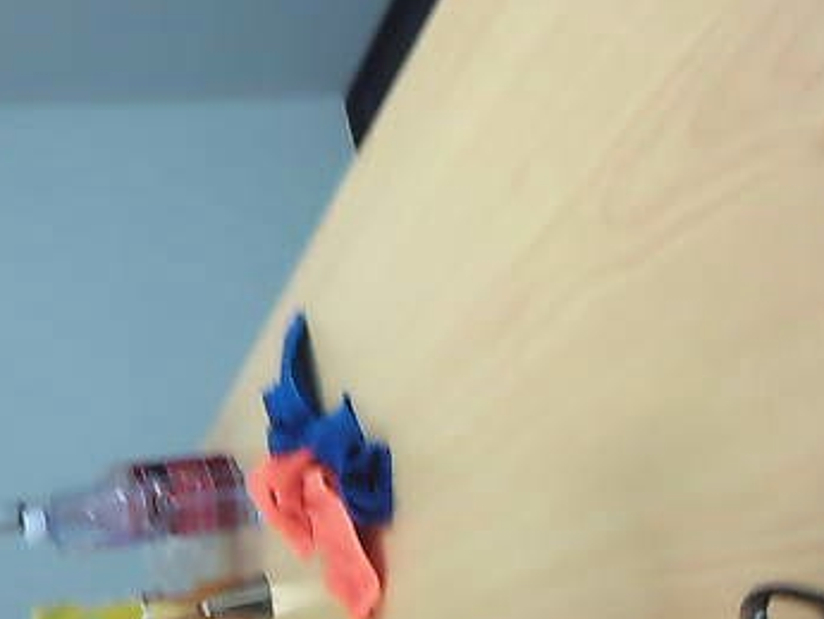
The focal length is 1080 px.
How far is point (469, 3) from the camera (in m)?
0.581
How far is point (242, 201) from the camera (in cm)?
240.7
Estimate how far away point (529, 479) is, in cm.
55.7
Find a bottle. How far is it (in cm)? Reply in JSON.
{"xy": [165, 495], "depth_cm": 111.3}
